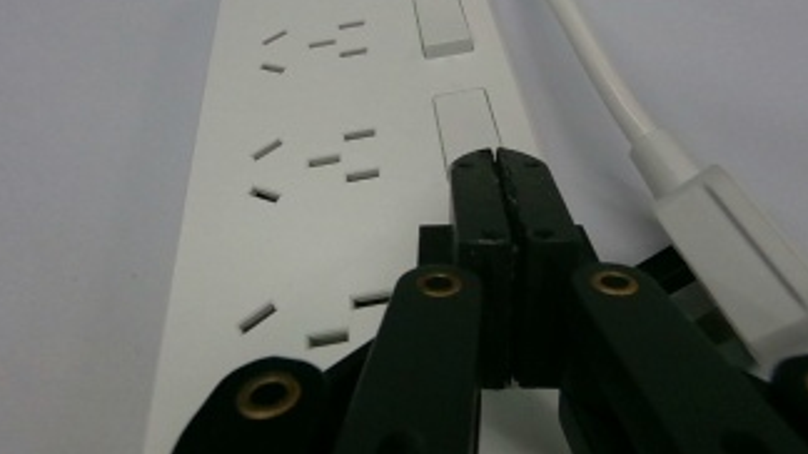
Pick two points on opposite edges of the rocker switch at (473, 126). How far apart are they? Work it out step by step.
Physical size ~ 1.3 cm
Edges: (440, 133), (494, 122)
Apparent size = sqrt((494 - 440)**2 + (133 - 122)**2) = 55 px
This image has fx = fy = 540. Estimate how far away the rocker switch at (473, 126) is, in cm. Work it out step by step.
Distance = focal length * physical size / apparent size = 540 * 1.3 / 55 = 12.8 cm
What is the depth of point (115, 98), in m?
0.188
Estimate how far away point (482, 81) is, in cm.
14.2
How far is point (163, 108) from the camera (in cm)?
18.3
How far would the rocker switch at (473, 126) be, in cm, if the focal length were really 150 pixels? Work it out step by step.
Distance = focal length * physical size / apparent size = 150 * 1.3 / 55 = 3.5 cm
